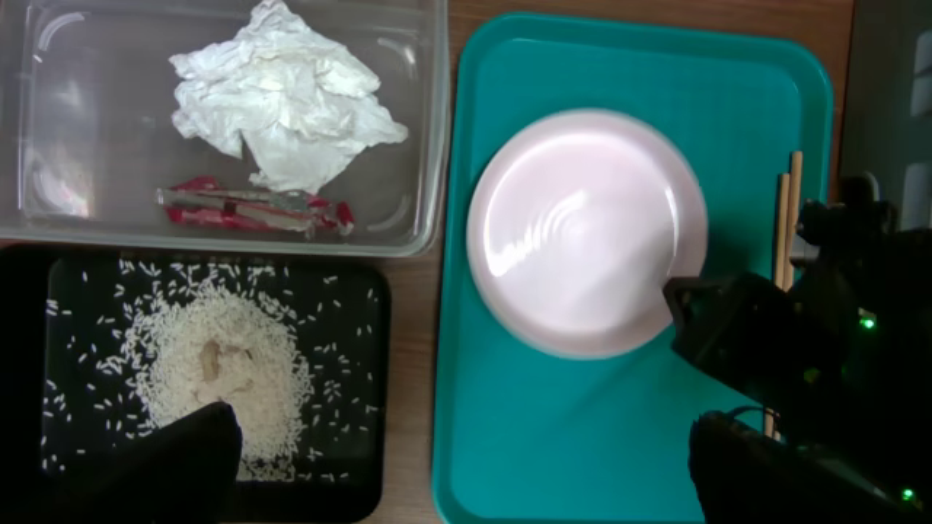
Looking at the gripper, is the white plate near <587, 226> off to its left or its right? -> Right.
Looking at the gripper, is the large teal tray near <561, 431> off to its left or its right? -> Right.
Looking at the gripper, is the black tray near <50, 270> off to its left or its right? -> Left.
In the wrist camera, up or down from the end effector centerline, how far is the large teal tray near <561, 431>? [cm] Spell it out. -> Down: twenty-two centimetres.
